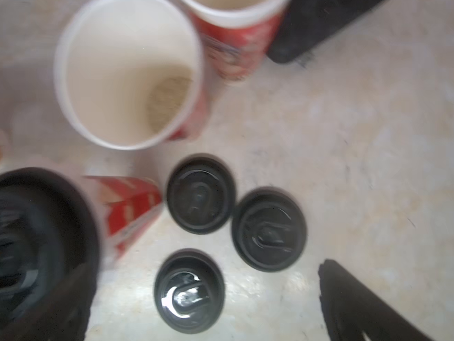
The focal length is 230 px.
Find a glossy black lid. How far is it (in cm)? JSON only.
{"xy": [200, 193], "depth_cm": 28.0}
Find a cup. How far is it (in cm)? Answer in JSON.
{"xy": [129, 42], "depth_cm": 18.1}
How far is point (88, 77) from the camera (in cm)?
16.4
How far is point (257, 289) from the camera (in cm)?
28.4
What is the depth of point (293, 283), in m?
0.28
